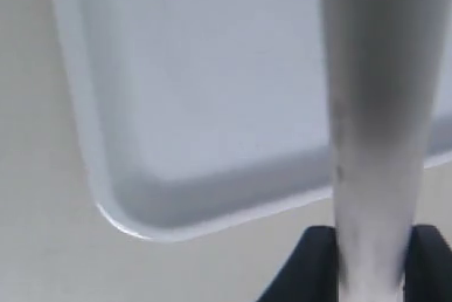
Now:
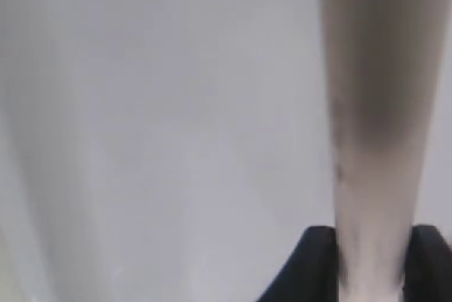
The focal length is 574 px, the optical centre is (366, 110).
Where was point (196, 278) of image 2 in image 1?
[203, 133]
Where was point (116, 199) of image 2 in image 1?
[148, 62]
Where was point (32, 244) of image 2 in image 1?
[86, 90]
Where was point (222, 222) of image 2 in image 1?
[223, 90]
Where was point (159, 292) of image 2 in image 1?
[175, 141]
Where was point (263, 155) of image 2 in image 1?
[255, 38]
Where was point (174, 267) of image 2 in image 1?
[187, 122]
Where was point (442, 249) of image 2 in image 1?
on the gripper
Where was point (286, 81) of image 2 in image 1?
out of view
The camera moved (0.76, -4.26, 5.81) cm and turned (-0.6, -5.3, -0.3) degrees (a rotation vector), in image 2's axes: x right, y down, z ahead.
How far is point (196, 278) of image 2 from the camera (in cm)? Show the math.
Same point in image 1: (203, 133)
Lens distortion: small
With the camera's turn undone = (203, 133) rotated by (0.6, 5.3, 0.3) degrees = (259, 126)
Disparity in y = 126 - 278 = -152 px
Pixels from centre = 126 - 110 = 16 px
Depth = (focal length * move down - pixels from centre * move ahead) / disparity = (574 * (-4.26) - 16 * 5.81) / (-152) = (-2445.24 - 92.96) / (-152) = -2538.2 / (-152) = 16.7 cm
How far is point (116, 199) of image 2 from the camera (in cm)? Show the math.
Same point in image 1: (148, 62)
Lens distortion: small
With the camera's turn undone = (148, 62) rotated by (0.6, 5.3, 0.3) degrees = (207, 56)
Disparity in y = 56 - 199 = -143 px
Pixels from centre = 56 - 110 = -54 px
Depth = (focal length * move down - pixels from centre * move ahead) / disparity = (574 * (-4.26) - (-54) * 5.81) / (-143) = (-2445.24 - (-313.74)) / (-143) = -2131.5 / (-143) = 14.9 cm
